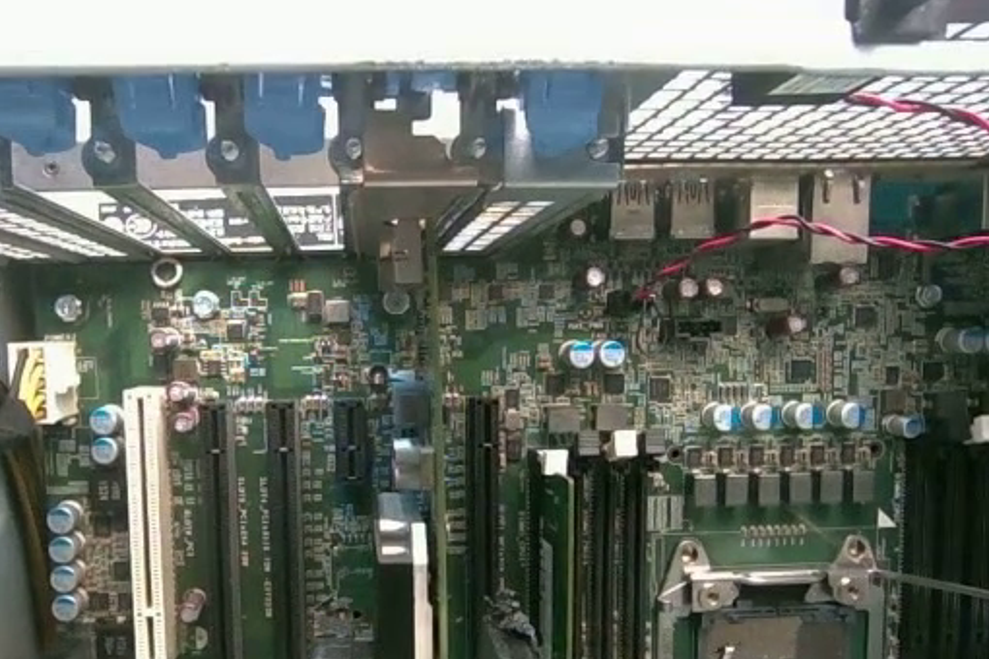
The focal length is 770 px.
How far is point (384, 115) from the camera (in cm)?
12.5
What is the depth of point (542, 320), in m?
0.238
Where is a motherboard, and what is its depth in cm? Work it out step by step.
Location: (644, 470)
Edges: (53, 580), (907, 470)
Size in pixels = √((907 - 53)² + (580 - 470)²) = 861 px
Real size ≈ 27.3 cm
Distance = focal length × real size / size in pixels = 770 × 27.3 / 861 = 24.4 cm
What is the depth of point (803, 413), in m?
0.234
